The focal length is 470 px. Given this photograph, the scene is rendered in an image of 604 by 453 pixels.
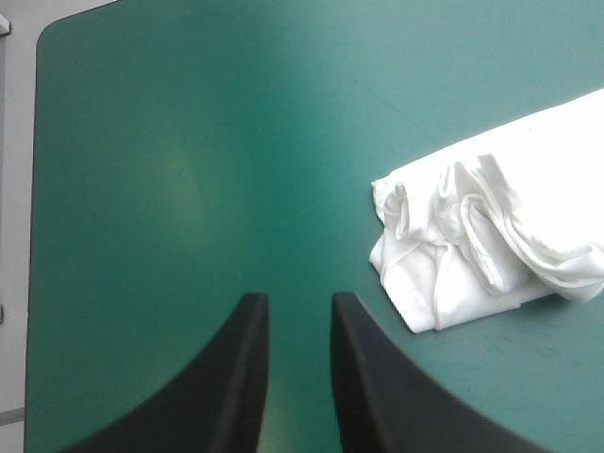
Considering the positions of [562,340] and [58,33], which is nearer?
[562,340]

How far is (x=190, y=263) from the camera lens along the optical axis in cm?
45.2

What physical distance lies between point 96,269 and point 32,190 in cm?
13.4

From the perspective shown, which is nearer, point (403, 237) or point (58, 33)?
point (403, 237)

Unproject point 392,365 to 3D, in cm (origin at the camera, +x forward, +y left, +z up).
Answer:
(8.2, -1.6, -2.9)

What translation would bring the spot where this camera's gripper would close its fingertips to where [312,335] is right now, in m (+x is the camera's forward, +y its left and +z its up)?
(0.284, -0.011, -0.083)

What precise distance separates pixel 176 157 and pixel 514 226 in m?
0.333

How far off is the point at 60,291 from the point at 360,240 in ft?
0.997

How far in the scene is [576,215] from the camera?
0.382 m

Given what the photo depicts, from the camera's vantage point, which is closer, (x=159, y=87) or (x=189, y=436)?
(x=189, y=436)

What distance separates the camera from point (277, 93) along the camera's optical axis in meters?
0.500

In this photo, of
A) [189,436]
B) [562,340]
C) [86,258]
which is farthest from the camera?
[86,258]

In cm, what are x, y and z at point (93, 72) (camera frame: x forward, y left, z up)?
(56.5, 24.5, 15.8)

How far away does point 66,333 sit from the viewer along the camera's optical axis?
0.455 metres

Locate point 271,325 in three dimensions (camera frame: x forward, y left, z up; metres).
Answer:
(0.415, 0.024, -0.108)

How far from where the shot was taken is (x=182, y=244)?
46.1 centimetres

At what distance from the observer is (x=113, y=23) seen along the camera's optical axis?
1.924 ft

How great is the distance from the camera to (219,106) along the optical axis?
1.673ft

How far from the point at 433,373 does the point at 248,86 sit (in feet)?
1.110

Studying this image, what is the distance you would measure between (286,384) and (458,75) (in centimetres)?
33.2

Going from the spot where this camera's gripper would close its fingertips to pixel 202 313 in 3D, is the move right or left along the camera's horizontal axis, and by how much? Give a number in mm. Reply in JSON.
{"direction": "left", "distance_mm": 90}

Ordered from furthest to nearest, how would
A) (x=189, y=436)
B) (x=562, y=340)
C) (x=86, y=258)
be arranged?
(x=86, y=258)
(x=562, y=340)
(x=189, y=436)

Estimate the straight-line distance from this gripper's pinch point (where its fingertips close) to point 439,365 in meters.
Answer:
0.297

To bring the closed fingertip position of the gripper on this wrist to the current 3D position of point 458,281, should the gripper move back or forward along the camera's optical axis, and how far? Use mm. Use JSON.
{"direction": "forward", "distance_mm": 260}

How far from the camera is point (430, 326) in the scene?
38.2 cm

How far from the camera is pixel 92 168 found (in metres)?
0.517

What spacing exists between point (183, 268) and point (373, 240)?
18.4cm
